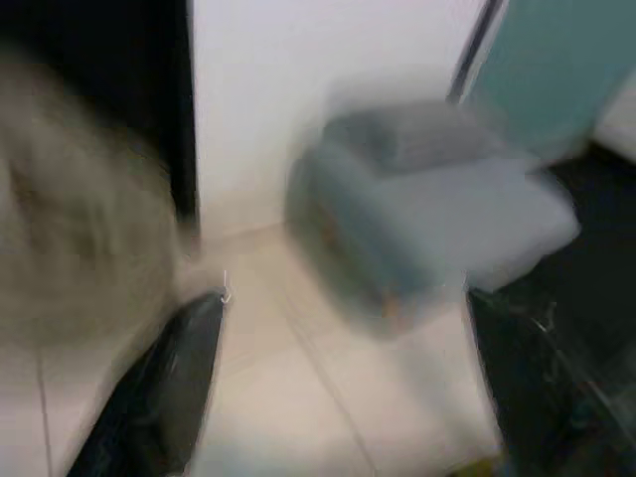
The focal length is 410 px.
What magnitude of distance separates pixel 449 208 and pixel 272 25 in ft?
1.759

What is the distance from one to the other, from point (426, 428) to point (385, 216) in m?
0.483

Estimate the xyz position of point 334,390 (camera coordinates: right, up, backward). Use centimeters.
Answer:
(3.8, -35.5, -92.3)

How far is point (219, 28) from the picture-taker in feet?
2.618

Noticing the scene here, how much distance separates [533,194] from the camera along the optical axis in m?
0.953

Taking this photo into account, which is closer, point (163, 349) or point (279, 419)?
point (163, 349)

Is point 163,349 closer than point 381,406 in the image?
Yes

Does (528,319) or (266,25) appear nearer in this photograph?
(528,319)

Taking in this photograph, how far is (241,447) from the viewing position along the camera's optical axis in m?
0.819

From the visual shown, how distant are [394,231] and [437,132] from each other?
0.822 feet

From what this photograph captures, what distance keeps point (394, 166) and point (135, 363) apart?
0.908 meters

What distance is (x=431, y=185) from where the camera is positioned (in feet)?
2.980

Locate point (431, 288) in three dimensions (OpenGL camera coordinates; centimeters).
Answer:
(24.8, -11.6, -87.9)

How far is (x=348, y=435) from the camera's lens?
86.3 centimetres

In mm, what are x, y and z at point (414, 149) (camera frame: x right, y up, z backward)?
(218, 194, -910)

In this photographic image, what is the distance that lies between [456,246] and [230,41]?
623 mm

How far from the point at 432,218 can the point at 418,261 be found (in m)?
0.097

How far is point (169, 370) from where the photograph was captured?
74 millimetres

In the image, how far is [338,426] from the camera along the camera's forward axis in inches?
34.34

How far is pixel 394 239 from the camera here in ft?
2.940

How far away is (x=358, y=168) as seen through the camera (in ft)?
3.060
